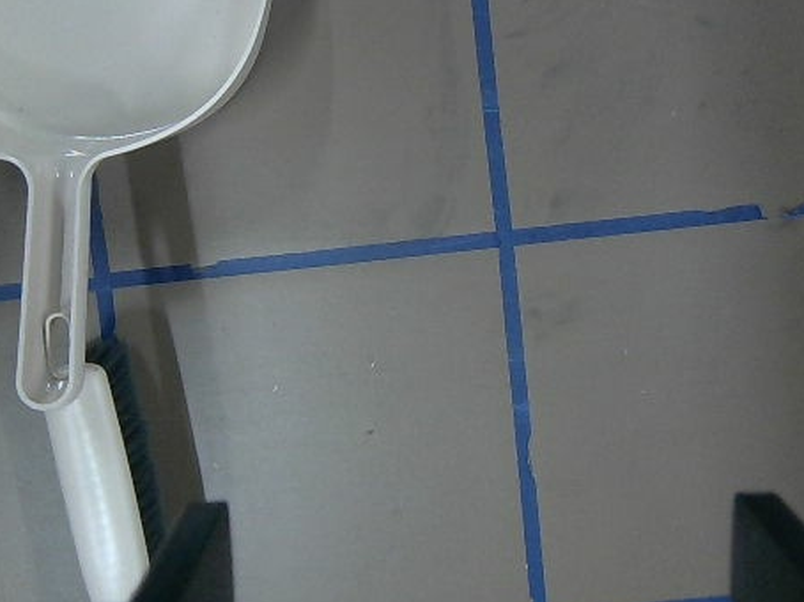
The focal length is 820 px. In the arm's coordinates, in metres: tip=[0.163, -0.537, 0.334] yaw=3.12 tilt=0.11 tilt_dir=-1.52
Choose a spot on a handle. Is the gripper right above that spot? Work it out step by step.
Handle: pixel (54, 289)
Where the gripper would land: (448, 319)
Gap right in the image ≈ -0.204 m
Gap up in the image ≈ 0.029 m
Image right, in the arm's axes = (cos(yaw), sin(yaw)) = (cos(3.12), sin(3.12)) = (-1.000, 0.022)
Image up, in the arm's axes = (-sin(yaw), cos(yaw)) = (-0.022, -1.000)
Move = gap right · image right + gap up · image up = -0.204 · (-1.000, 0.022) + 0.029 · (-0.022, -1.000) = (0.203, -0.033) m
New position = tip + move = (0.163, -0.537) + (0.203, -0.033) = (0.366, -0.570) m
Length of the move = √(0.203² + (-0.033)²) = 0.206 m
Lined up (within 0.02 m)? 0.206 ≥ 0.02, so no
